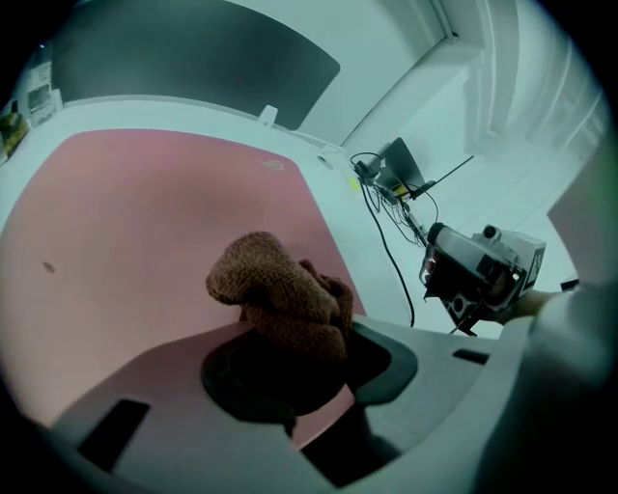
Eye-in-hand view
Which has the larger depth value, point (262, 246) or point (258, 163)? Answer: point (258, 163)
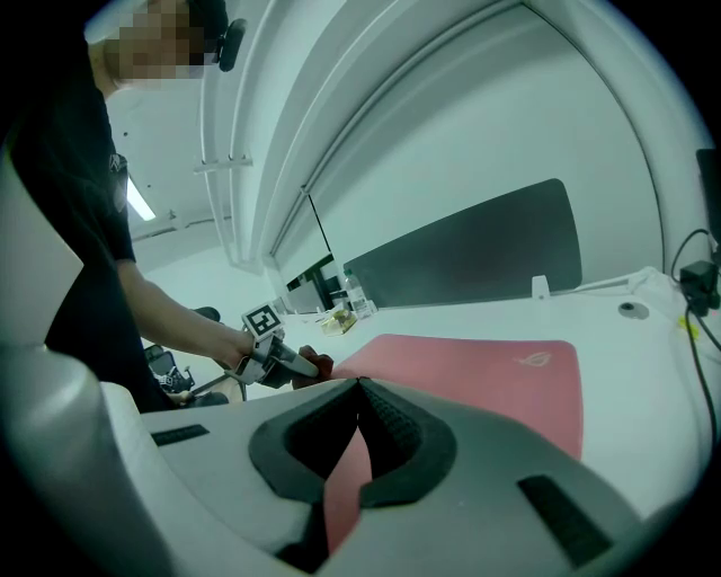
Which has the larger depth value, point (426, 180) or point (395, 345)? Answer: point (426, 180)
